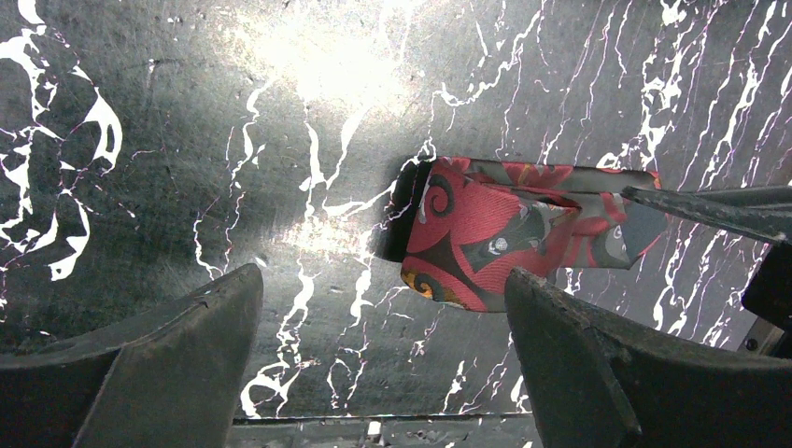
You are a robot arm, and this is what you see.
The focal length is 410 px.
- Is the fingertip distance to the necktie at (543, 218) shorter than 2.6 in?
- no
